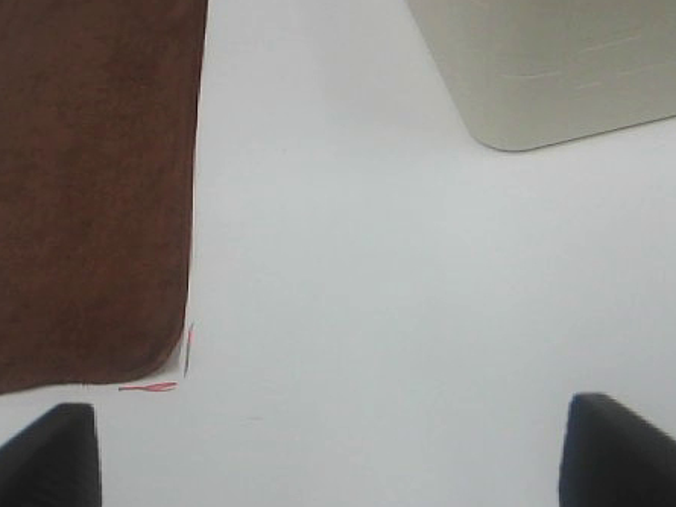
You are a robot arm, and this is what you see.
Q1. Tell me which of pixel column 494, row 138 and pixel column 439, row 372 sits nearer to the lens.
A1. Pixel column 439, row 372.

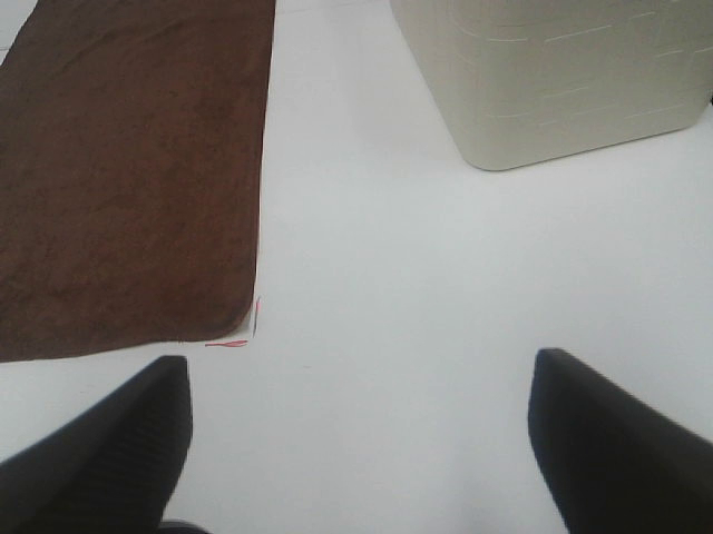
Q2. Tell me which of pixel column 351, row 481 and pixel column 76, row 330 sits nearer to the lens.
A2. Pixel column 351, row 481.

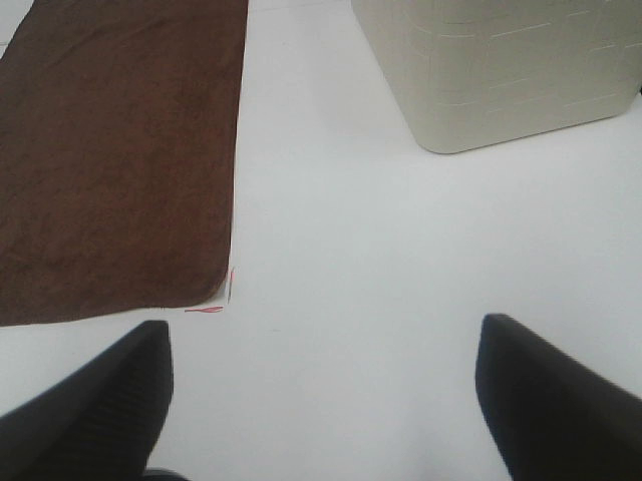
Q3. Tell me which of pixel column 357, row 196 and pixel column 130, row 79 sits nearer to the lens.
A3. Pixel column 357, row 196.

